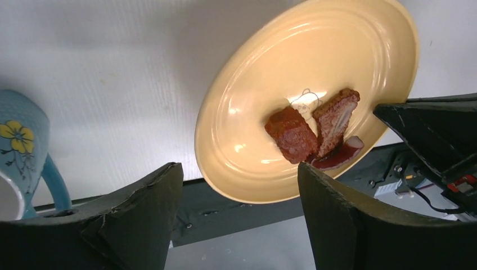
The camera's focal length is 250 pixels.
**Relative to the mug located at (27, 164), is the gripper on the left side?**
no

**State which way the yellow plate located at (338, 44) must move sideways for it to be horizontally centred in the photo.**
left

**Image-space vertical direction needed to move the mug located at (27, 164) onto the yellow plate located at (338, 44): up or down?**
up

